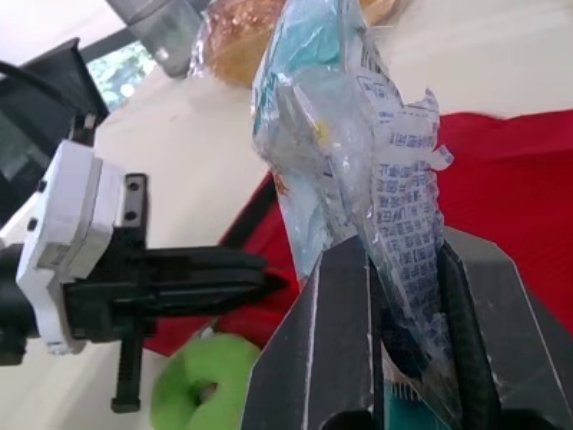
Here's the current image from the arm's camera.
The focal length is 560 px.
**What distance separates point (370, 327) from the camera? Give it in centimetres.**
Approximately 6 centimetres.

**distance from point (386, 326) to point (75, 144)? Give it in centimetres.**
Approximately 22 centimetres.

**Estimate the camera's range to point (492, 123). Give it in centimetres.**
Approximately 31 centimetres.

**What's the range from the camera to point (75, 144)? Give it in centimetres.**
Approximately 26 centimetres.

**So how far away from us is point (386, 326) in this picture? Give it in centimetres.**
Approximately 8 centimetres.

